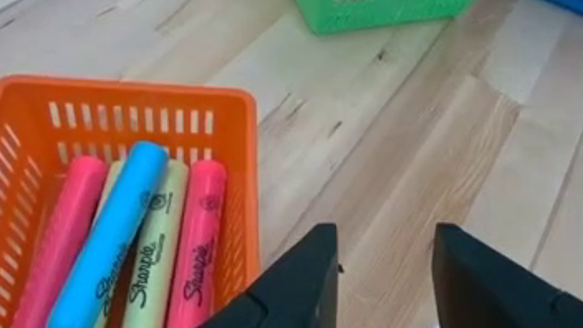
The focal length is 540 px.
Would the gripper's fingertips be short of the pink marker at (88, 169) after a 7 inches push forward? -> No.
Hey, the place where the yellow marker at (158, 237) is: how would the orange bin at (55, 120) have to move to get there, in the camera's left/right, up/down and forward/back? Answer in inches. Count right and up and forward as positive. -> [2.0, -2.1, -0.2]
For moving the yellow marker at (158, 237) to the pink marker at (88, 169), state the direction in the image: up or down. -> up
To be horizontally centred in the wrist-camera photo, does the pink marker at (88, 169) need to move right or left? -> right
